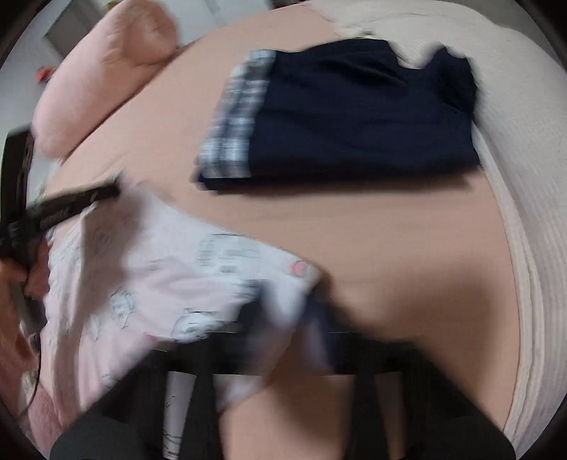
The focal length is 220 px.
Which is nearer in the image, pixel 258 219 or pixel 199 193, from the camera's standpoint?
pixel 258 219

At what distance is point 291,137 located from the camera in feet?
0.347

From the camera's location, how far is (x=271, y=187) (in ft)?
0.469

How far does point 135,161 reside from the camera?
0.238m

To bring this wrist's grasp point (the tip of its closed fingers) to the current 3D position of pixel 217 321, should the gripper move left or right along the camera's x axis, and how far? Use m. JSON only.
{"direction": "left", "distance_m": 0.038}

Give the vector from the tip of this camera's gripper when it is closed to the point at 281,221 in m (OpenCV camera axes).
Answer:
(-0.002, -0.041, 0.001)

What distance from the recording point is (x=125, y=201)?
179 millimetres

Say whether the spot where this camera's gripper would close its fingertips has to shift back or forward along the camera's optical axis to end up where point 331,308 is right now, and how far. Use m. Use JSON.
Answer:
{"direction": "back", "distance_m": 0.035}

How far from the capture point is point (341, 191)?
0.413 ft

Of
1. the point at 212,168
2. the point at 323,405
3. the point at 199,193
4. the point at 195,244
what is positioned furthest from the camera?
the point at 199,193

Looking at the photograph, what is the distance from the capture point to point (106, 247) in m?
0.162

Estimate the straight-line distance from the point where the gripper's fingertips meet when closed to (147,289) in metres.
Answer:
0.102

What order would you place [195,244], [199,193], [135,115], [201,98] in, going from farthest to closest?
1. [135,115]
2. [201,98]
3. [199,193]
4. [195,244]

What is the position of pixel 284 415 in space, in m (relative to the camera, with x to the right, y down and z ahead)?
(0.001, 0.099, 0.084)

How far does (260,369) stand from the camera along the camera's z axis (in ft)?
0.324

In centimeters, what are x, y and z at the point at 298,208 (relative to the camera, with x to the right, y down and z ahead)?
(0.9, -1.3, 13.1)

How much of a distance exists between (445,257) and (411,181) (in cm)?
5.0

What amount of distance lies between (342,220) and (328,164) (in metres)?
0.034

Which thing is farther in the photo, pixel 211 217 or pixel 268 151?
pixel 211 217

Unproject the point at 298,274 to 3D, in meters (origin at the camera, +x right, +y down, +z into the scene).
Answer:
(0.008, 0.023, 0.111)

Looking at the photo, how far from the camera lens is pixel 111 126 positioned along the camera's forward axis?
0.422 metres

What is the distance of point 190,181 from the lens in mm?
175

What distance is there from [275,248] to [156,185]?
0.154 metres

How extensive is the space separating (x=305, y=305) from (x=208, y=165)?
93mm

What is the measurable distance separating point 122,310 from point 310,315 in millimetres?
153

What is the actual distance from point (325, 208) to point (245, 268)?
0.058 m

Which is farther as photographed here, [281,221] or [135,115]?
[135,115]
